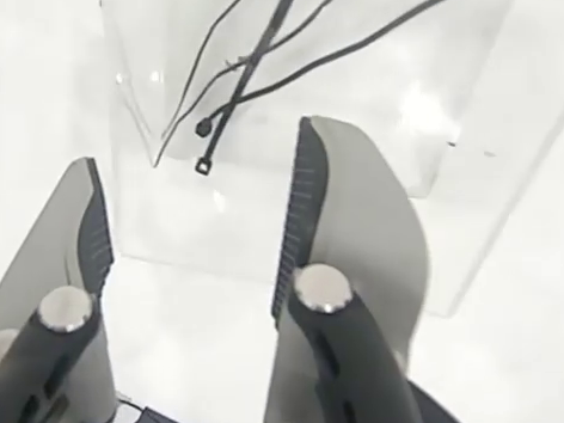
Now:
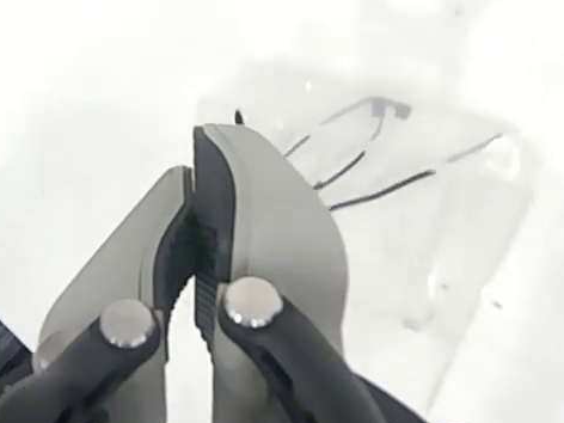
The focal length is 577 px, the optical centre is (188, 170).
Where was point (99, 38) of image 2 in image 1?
out of view
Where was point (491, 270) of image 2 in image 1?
[518, 105]
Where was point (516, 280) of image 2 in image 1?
[550, 111]
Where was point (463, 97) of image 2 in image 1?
out of view
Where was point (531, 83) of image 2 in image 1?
out of view
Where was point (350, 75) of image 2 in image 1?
out of view
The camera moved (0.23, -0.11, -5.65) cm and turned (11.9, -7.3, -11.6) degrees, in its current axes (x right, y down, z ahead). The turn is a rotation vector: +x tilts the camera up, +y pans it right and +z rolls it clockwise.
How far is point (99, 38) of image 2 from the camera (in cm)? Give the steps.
In image 1: out of view, so can't triangulate
Estimated depth ~ 22.0 cm
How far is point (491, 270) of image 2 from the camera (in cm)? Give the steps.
In image 1: (518, 105)
Lens distortion: small
With the camera's turn undone = (518, 105) rotated by (-11.9, 7.3, 11.6) degrees = (622, 307)
Shift in x = 622 - 491 = 131 px
Pixels from centre = 622 - 188 = 434 px
Depth = (focal length * move right - pixels from centre * move ahead) / shift = (577 * 0.23 - 434 * (-5.65)) / 131 = (132.71 - (-2452.1)) / 131 = 2584.81 / 131 = 19.7 cm
